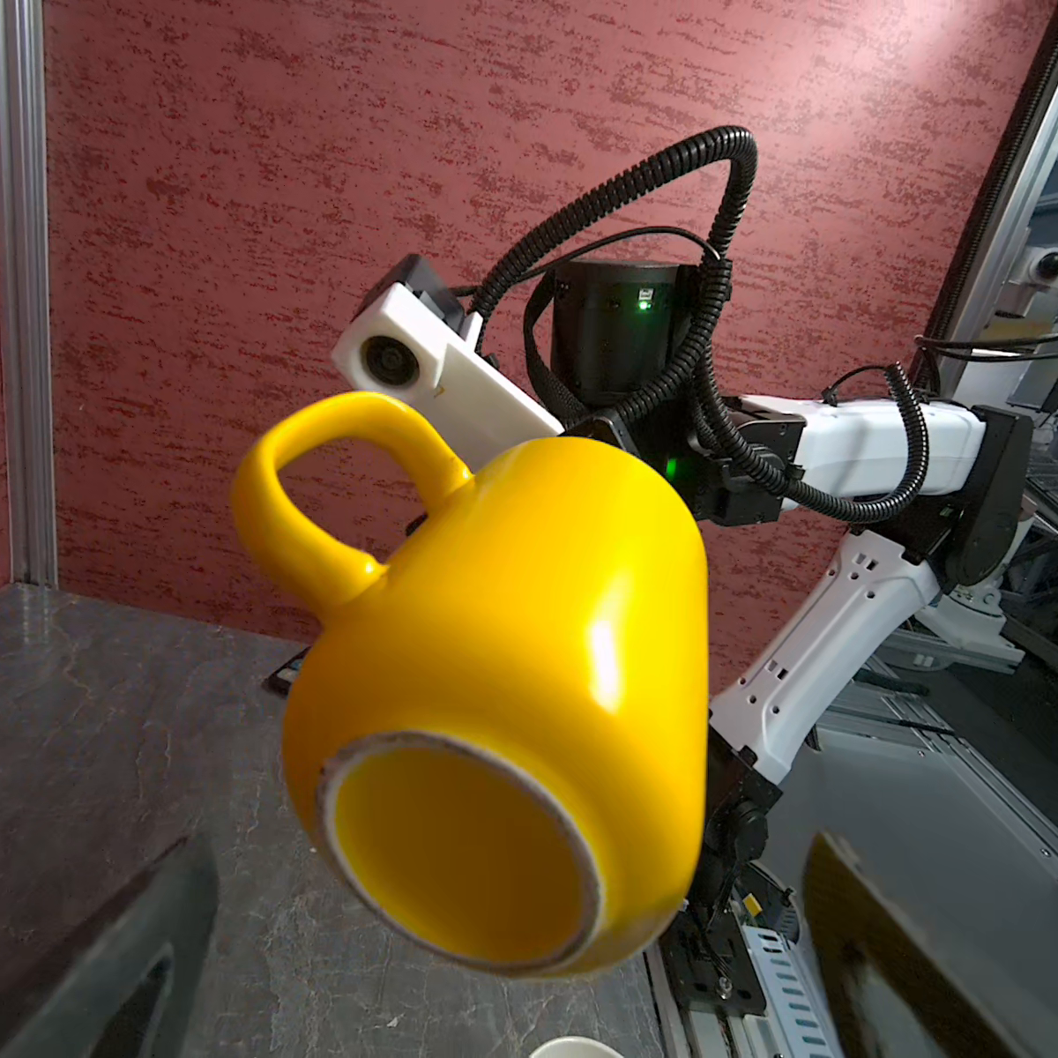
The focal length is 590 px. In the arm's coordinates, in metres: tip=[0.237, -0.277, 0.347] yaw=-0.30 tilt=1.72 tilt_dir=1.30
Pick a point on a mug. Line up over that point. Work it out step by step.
Mug: at (494, 695)
Going straight down, the gripper lands at: (508, 860)
Error right in the image ≈ -0.008 m
Error up in the image ≈ 0.001 m
Image right, in the arm's axes = (cos(yaw), sin(yaw)) = (cos(-0.30), sin(-0.30)) = (0.955, -0.296)
Image up, in the arm's axes = (-sin(yaw), cos(yaw)) = (0.296, 0.955)
Move = error right × image right + error up × image up = -0.008 × (0.955, -0.296) + 0.001 × (0.296, 0.955) = (-0.007, 0.003) m
Goal = tip + move = (0.237, -0.277) + (-0.007, 0.003) = (0.230, -0.274) m
Distance to move = √((-0.007)² + 0.003²) = 0.008 m
Lined up before the move (within 0.02 m)? 0.008 < 0.02, so yes
